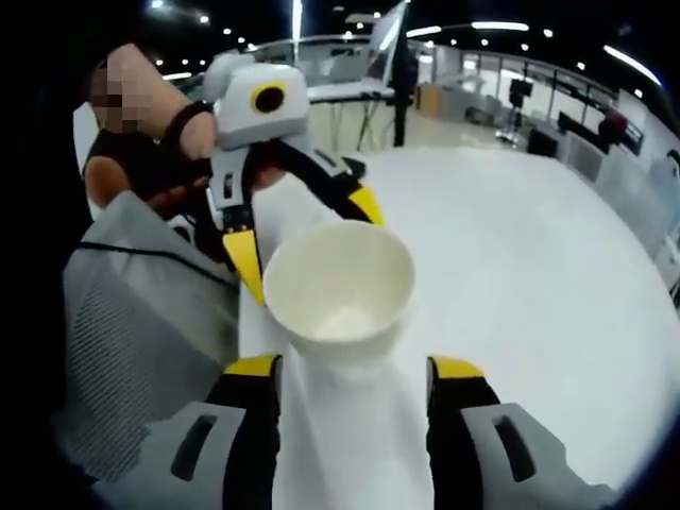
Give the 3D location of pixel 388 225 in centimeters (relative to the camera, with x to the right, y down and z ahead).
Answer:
(4.9, -4.4, 29.8)

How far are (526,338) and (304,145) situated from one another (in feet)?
0.937

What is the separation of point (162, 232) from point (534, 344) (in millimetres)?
415

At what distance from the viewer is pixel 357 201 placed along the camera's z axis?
16.4 cm

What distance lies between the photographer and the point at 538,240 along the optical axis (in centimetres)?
27.5

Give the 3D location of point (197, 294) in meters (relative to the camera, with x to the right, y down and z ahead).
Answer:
(-0.166, 0.039, 0.200)

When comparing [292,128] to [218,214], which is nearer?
[218,214]

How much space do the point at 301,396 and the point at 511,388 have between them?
0.188 meters

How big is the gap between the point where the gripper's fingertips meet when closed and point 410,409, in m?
0.075

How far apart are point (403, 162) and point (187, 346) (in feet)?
1.608

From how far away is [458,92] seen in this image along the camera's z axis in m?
3.523

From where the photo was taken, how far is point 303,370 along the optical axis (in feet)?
0.567

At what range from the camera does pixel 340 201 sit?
0.168m

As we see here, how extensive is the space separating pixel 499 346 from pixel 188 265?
335 millimetres

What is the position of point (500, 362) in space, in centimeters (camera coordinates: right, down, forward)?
(14.1, 9.8, 16.2)

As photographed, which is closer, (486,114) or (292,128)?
(292,128)

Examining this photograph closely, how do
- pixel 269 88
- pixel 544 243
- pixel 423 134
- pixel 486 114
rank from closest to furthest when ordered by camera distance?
1. pixel 269 88
2. pixel 544 243
3. pixel 423 134
4. pixel 486 114

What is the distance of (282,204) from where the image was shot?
34.6 cm

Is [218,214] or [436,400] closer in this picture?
[436,400]

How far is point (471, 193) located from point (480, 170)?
0.147 m

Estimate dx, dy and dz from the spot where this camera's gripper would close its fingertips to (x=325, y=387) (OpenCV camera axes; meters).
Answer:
(-0.032, 0.049, 0.035)

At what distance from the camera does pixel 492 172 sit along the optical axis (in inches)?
17.27

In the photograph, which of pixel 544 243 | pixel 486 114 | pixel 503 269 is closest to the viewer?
pixel 503 269

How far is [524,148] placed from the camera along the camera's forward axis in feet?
9.955

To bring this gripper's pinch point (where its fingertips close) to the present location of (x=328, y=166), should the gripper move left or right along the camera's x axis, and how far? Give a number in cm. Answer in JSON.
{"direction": "left", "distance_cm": 2.9}

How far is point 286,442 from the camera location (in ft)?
0.418

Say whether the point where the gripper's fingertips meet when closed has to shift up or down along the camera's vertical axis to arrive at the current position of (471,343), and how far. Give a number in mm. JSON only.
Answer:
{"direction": "down", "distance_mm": 24}
